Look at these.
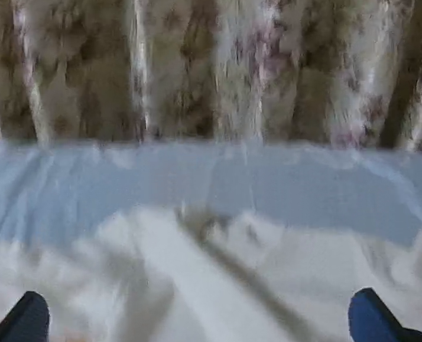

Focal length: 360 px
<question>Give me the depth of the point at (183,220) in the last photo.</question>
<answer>0.373 m</answer>
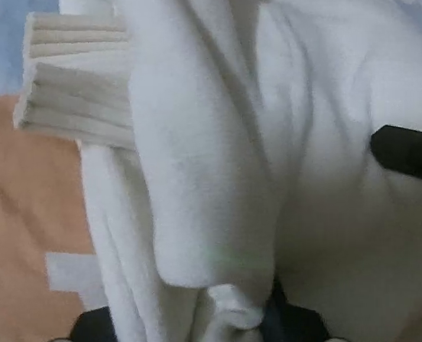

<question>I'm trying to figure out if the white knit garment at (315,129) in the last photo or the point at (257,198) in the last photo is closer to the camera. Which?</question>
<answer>the point at (257,198) in the last photo</answer>
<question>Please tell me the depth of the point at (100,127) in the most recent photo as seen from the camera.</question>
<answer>0.103 m</answer>
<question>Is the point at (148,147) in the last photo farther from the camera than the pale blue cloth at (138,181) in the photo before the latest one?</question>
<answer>no</answer>
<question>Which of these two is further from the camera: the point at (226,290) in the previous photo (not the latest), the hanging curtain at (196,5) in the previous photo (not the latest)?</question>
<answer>the hanging curtain at (196,5) in the previous photo (not the latest)</answer>
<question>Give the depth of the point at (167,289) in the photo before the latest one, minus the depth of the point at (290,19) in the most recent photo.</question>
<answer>0.175 m</answer>
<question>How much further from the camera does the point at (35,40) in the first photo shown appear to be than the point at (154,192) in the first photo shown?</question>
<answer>0.095 m</answer>
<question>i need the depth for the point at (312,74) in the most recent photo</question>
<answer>0.143 m</answer>
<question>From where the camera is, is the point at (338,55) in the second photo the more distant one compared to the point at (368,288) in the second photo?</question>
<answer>yes</answer>
